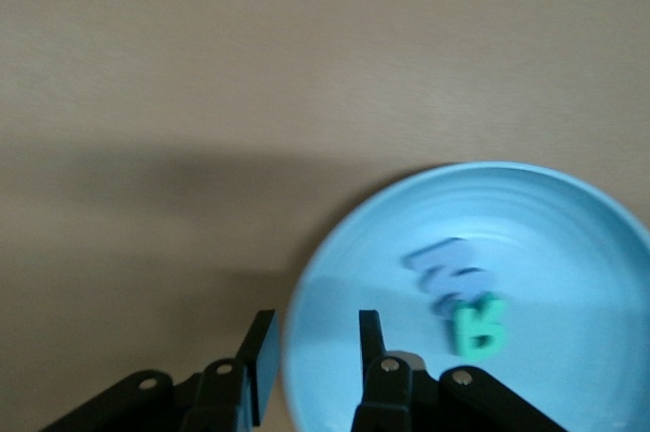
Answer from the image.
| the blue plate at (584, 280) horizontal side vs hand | right |
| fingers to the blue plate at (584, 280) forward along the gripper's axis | 2 inches |
